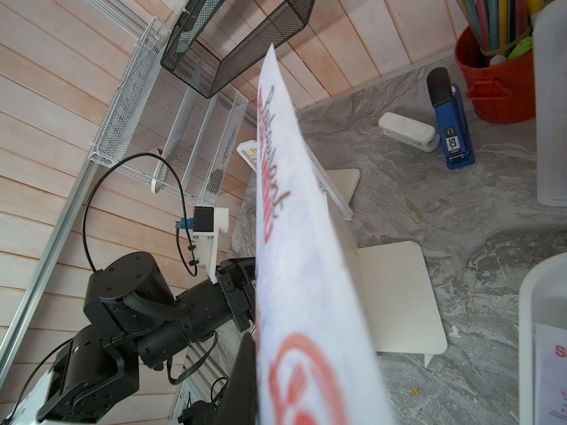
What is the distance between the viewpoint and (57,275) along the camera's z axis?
0.502 metres

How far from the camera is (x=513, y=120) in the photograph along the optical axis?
1.217 ft

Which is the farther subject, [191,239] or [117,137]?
[117,137]

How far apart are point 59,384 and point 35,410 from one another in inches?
1.15

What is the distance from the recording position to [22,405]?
0.752 feet

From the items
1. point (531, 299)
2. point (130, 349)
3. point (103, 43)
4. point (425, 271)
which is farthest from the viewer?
point (103, 43)

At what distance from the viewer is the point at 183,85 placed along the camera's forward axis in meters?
0.609

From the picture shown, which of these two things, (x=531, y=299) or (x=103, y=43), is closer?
(x=531, y=299)

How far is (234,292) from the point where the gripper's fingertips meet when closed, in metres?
0.186

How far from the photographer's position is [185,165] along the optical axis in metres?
0.625

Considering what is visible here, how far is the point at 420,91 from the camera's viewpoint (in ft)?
1.597

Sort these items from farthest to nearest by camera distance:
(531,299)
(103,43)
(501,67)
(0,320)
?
(103,43) → (0,320) → (501,67) → (531,299)

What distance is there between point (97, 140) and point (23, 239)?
26.0 cm

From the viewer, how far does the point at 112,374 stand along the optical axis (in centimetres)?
22.3

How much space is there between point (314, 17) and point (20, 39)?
635 mm

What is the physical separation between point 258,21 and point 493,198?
1.778 feet

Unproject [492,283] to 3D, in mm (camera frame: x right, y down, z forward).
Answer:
(261, 84, 335)

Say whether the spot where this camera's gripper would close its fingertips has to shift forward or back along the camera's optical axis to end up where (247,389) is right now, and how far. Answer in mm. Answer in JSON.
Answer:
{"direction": "back", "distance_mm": 30}

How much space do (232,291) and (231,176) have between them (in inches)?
22.93

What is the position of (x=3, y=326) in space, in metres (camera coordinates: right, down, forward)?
(-0.601, 0.229, 0.444)

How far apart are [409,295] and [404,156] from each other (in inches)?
9.07

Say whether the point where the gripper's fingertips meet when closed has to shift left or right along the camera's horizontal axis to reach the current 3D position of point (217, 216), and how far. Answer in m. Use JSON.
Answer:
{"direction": "left", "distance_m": 0.077}

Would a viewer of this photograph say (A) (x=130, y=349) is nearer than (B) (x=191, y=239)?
Yes

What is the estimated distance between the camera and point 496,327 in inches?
12.63

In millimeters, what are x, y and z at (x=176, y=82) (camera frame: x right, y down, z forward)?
(-285, -322, 596)

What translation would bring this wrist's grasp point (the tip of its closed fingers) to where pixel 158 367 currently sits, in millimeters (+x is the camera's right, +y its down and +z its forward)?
(-135, 117, 166)

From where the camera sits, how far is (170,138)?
0.558 m
